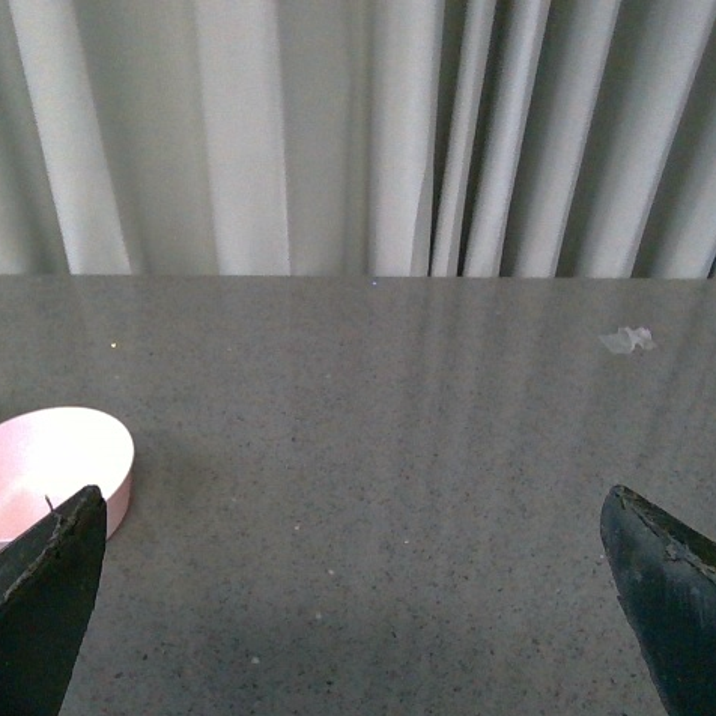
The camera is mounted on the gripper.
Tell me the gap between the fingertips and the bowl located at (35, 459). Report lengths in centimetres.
38.4

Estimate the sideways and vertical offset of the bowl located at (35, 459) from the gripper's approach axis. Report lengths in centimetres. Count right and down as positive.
-20.1, 20.0

